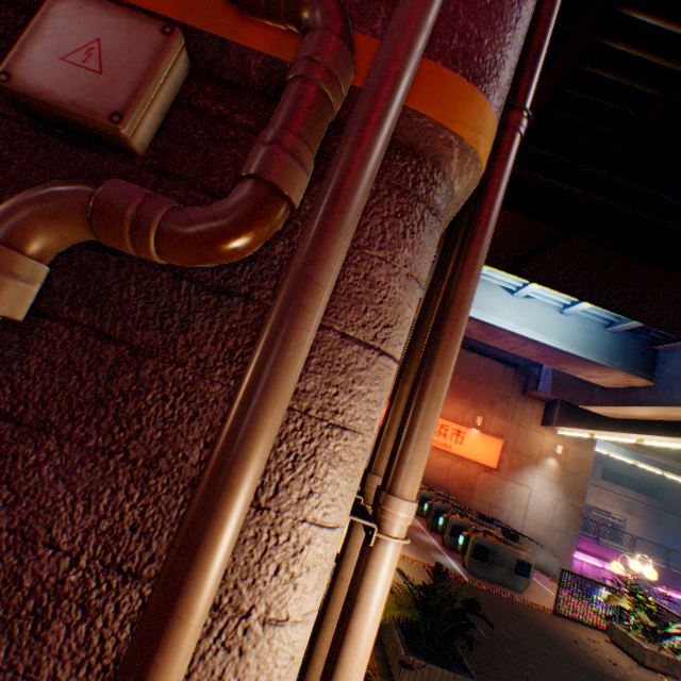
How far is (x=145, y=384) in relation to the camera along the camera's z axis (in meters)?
1.43

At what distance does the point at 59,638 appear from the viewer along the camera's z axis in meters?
1.25

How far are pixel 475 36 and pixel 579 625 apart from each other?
43.0 ft

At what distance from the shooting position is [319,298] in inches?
48.5

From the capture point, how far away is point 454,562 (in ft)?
34.7

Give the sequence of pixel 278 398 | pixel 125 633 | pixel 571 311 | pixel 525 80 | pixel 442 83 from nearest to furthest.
pixel 278 398, pixel 125 633, pixel 442 83, pixel 525 80, pixel 571 311

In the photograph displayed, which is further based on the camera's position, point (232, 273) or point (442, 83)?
point (442, 83)

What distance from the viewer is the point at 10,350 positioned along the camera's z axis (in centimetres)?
142

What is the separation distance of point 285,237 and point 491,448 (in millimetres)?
19771

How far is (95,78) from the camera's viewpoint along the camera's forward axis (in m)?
1.48

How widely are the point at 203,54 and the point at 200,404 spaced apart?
5.71 feet

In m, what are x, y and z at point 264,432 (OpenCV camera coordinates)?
(-0.25, 0.30, 1.13)

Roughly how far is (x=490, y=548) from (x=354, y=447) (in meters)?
11.3

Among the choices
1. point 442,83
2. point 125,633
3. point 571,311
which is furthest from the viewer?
point 571,311

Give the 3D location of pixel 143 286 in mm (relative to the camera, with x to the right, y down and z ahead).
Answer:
(-874, -238, 1508)

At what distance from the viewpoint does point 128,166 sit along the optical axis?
1.61m

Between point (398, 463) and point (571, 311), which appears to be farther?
point (571, 311)

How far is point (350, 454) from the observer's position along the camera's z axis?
1.51 m

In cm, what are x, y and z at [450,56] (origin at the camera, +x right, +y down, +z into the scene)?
(58, -150, 180)

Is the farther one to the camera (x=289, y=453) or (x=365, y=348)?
(x=365, y=348)

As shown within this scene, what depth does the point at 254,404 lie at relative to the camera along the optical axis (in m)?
1.12

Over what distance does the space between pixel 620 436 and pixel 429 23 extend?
1830cm

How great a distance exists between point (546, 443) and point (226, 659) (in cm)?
2160
